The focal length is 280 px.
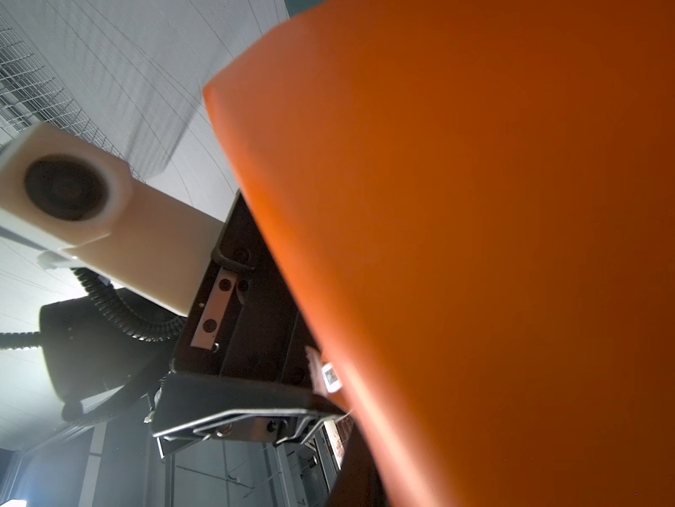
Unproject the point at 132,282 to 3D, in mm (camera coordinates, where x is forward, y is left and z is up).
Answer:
(142, 91, -12)

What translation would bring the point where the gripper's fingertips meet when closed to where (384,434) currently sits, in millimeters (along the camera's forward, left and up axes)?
(-38, 2, 13)

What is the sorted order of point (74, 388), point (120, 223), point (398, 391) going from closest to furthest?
point (398, 391)
point (120, 223)
point (74, 388)

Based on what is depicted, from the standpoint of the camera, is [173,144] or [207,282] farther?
[173,144]

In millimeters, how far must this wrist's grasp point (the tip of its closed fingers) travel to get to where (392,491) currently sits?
38

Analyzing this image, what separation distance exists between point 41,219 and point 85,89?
48.3 centimetres

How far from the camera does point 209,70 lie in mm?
495

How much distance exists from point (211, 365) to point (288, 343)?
3.5 cm

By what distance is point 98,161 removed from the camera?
12.5cm

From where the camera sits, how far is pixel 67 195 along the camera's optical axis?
0.12m

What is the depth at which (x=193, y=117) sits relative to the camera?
1.720 ft

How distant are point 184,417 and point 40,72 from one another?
1.809ft

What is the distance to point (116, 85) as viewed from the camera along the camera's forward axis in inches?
18.46

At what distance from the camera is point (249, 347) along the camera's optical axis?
0.15 meters

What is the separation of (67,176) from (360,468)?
139 mm

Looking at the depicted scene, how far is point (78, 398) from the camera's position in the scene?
6.95 inches

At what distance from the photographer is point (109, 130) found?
495 millimetres

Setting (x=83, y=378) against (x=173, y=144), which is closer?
(x=83, y=378)

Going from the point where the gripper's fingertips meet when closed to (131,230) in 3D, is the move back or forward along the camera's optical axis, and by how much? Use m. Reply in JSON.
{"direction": "forward", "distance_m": 0.047}

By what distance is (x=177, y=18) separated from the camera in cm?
45.0

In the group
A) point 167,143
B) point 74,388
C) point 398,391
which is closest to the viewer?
point 398,391

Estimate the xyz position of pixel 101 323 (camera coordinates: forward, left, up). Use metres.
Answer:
(0.181, 0.131, -0.036)

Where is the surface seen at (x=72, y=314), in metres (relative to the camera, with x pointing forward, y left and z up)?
(0.176, 0.142, -0.031)

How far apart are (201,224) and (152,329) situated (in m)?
0.07

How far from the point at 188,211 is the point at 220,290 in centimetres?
4.2
